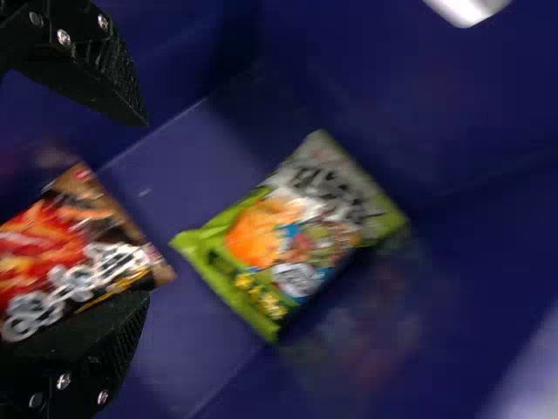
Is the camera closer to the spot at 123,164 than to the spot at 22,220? no
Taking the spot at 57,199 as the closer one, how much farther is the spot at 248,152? About 91 millimeters further away.
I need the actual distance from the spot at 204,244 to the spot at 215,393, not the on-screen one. 169 millimeters or so.
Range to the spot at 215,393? It's about 388 millimeters away.
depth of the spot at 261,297 Roughly 384 millimeters.
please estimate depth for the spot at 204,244 Roughly 399 millimeters.
